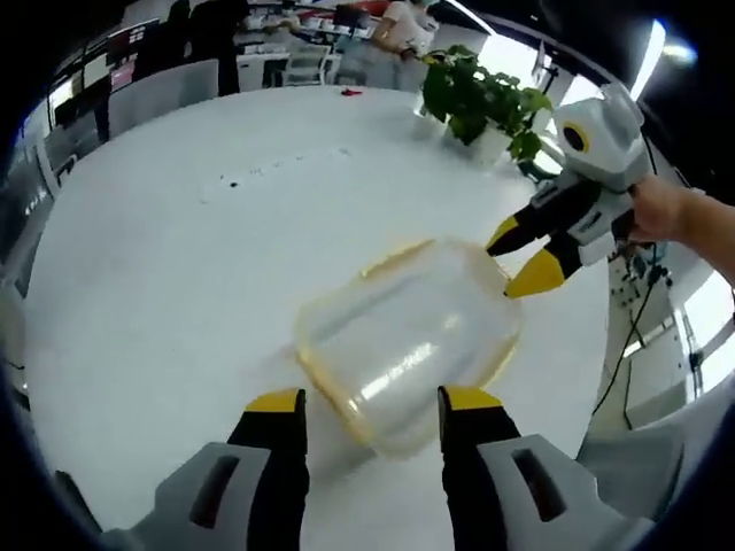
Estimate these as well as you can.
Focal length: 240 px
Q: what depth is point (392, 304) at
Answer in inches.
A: Roughly 9.4 inches from the viewpoint.
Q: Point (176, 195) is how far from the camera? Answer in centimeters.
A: Somewhere near 24.9 centimeters.
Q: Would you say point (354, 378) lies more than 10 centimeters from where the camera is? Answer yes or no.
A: Yes.
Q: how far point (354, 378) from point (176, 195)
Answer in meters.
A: Close to 0.339 meters.
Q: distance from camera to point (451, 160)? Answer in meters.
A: Maybe 0.501 meters.
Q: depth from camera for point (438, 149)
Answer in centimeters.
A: Somewhere near 51.5 centimeters.
